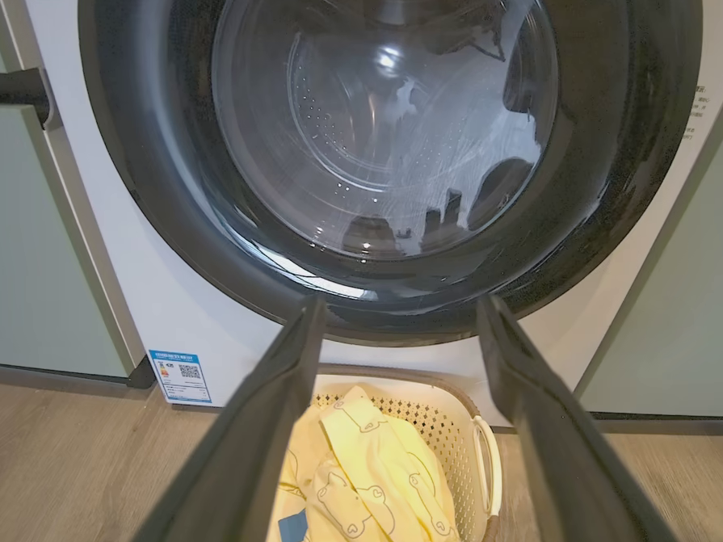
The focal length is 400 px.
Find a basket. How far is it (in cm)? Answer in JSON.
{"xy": [413, 397], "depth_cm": 52.8}
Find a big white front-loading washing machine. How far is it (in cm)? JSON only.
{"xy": [380, 136], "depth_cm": 37.2}
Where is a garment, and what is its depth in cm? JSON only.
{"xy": [362, 496], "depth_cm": 41.5}
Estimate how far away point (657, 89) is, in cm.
29.3
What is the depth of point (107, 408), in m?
0.613
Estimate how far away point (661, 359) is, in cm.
52.0
